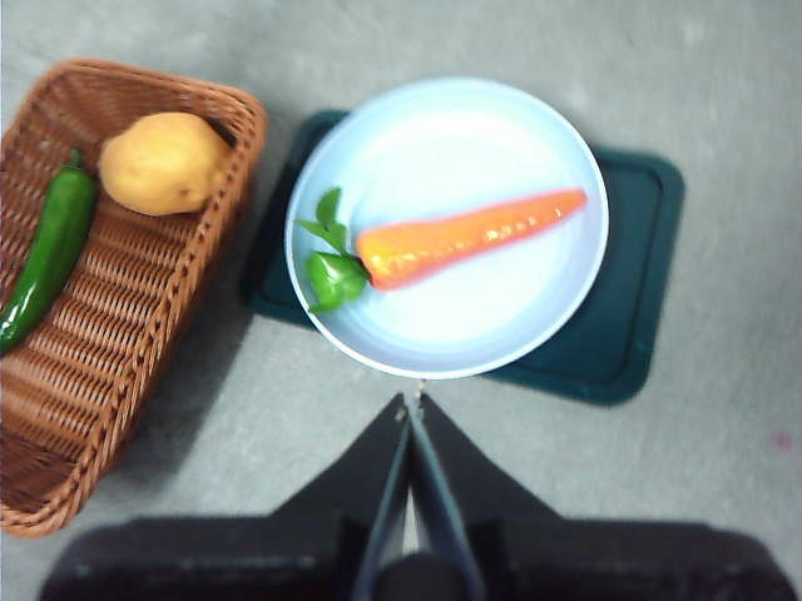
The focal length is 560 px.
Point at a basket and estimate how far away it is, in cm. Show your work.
Pixel: (77, 382)
Endpoints: (17, 533), (153, 72)
Size in pixels = √((153 - 17)² + (533 - 72)²) = 481 px
True size ≈ 29.7 cm
Distance = focal length · true size / size in pixels = 560 · 29.7 / 481 = 34.6 cm
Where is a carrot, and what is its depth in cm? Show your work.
Pixel: (399, 253)
Endpoints: (363, 263), (574, 211)
Size in pixels = √((574 - 363)² + (263 - 211)²) = 217 px
True size ≈ 13.0 cm
Distance = focal length · true size / size in pixels = 560 · 13.0 / 217 = 33.5 cm
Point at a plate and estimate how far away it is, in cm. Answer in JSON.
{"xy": [441, 147], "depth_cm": 38.4}
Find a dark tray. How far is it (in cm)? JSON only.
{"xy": [594, 362], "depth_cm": 32.9}
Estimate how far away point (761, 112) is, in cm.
36.0
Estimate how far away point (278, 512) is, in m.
0.081
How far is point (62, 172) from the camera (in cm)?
40.2
